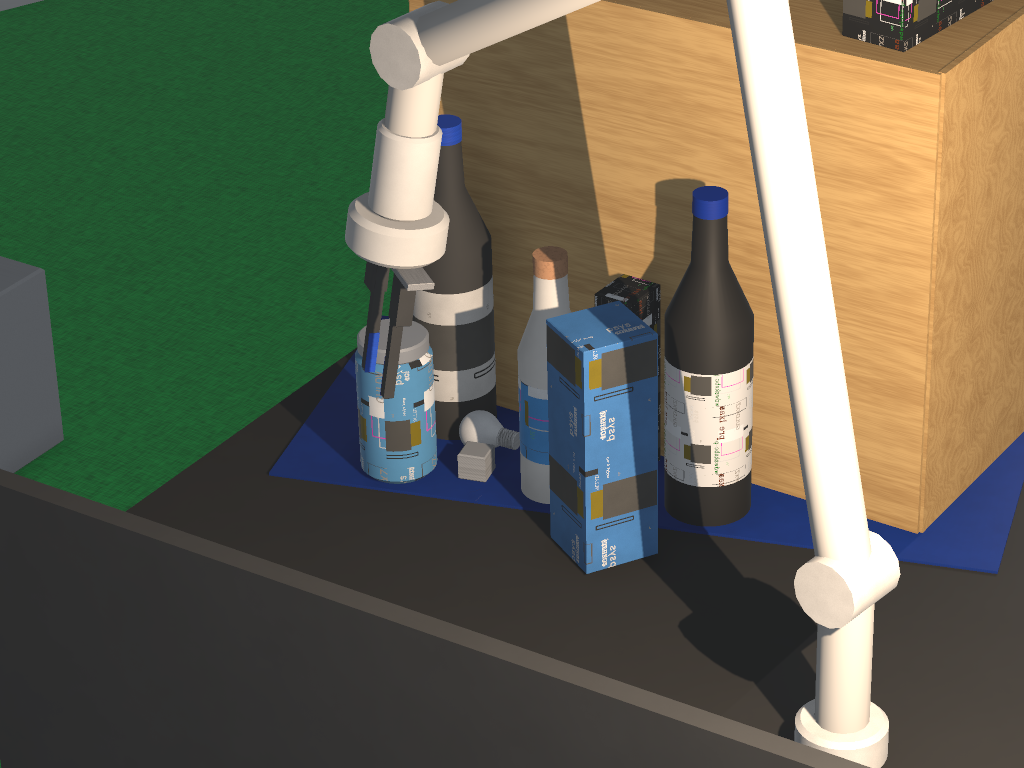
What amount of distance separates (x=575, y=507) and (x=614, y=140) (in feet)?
1.054

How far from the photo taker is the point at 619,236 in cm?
259.5

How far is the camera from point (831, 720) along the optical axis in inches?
88.20

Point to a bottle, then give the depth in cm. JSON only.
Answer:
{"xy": [708, 378], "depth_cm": 249.6}

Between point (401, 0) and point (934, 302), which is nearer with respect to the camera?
point (934, 302)

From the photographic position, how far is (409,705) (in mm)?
2253

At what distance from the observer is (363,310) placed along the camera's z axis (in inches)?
184.51

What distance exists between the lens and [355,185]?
509.2 centimetres

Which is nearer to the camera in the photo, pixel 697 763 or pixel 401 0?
pixel 697 763

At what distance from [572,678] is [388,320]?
22.25 inches

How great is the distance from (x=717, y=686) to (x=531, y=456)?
1.066ft

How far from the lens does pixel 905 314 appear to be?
2458 mm

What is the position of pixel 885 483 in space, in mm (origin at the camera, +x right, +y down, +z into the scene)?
(321, 85, 2545)

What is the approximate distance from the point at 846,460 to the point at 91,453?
91.76 inches

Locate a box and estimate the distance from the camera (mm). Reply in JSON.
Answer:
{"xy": [603, 435], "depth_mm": 2448}

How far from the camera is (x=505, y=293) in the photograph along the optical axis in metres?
2.698

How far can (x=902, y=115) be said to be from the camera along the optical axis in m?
2.377

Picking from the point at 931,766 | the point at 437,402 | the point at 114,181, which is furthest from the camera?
the point at 114,181

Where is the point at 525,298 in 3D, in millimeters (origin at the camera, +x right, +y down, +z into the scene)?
(12, -78, 2687)
